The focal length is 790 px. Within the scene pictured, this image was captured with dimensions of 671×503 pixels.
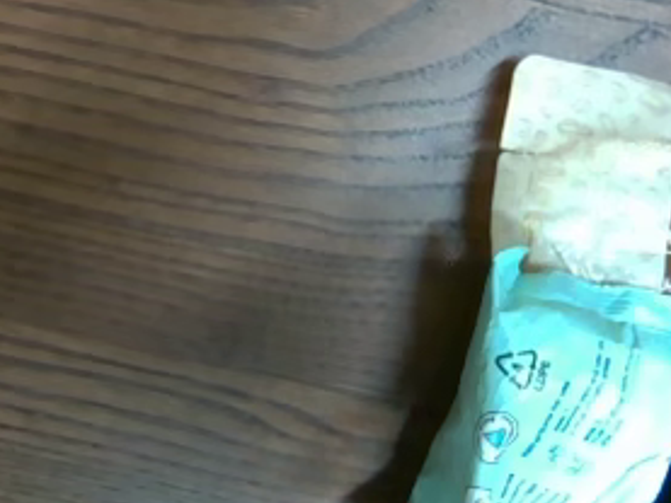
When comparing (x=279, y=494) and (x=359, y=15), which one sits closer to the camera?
(x=359, y=15)

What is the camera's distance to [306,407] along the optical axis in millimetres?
241

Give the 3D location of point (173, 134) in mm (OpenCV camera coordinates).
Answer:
(-48, -35, 228)

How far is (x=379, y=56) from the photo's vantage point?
0.227 meters

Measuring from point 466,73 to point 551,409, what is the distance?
0.097 metres

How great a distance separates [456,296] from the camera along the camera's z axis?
0.238m

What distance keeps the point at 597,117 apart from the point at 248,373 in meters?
0.122

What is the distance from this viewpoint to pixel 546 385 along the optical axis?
7.35 inches

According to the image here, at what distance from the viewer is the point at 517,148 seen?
21.3 centimetres

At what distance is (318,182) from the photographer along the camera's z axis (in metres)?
0.232

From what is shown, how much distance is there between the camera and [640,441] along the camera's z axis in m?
0.193

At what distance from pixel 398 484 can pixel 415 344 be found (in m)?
0.044

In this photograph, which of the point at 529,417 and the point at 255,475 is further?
the point at 255,475

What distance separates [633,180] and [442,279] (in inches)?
2.33

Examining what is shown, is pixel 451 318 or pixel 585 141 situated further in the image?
pixel 451 318

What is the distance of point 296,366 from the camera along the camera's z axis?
240 mm

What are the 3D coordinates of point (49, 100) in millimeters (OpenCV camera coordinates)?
(-85, -45, 225)

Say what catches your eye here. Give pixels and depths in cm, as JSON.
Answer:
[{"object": "teal packet", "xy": [565, 487], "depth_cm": 19.6}]
